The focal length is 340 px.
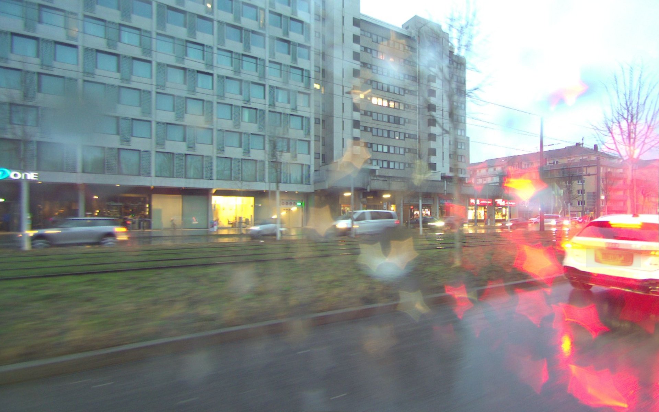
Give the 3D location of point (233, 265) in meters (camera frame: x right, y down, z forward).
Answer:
(-2.36, 1.32, 8.10)

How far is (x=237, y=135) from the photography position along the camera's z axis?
37.1m

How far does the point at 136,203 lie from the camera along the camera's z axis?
111ft

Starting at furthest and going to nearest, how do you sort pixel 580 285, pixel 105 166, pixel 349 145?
pixel 349 145 > pixel 105 166 > pixel 580 285

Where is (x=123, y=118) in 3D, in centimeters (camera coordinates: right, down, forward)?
(-1962, -816, 3184)

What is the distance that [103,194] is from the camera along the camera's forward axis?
107ft

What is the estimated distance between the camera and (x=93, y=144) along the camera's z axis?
101ft

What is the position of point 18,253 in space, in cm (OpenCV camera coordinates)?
(-940, 131, 1013)

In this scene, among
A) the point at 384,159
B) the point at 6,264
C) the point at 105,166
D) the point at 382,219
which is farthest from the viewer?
the point at 384,159

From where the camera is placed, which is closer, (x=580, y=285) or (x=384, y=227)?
(x=580, y=285)

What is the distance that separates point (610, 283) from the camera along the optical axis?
523 cm

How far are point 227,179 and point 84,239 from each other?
21.6 metres

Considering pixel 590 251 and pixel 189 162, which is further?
pixel 189 162

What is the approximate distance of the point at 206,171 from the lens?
3543cm

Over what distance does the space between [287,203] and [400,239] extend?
28033 mm

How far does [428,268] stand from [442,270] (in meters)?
0.31

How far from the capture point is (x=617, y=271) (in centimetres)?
519

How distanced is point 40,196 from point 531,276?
1506 inches

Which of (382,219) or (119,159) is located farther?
(119,159)

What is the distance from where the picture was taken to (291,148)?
40357mm

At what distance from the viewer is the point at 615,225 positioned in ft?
17.5

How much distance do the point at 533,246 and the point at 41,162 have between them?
120 feet

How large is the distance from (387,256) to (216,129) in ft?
102
